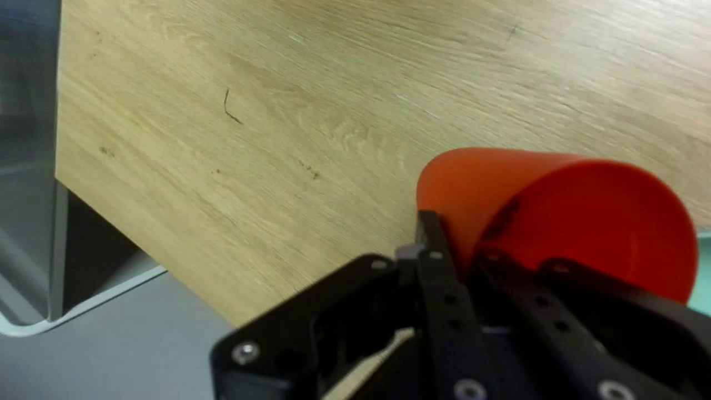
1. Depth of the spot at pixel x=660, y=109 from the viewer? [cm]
27.8 cm
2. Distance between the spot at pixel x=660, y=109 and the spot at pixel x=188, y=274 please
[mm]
548 mm
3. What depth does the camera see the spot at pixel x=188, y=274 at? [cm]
56.3 cm
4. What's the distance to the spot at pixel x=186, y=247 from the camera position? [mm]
547 mm
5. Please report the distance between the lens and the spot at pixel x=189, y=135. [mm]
485 mm
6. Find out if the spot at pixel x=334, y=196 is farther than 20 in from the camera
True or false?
false
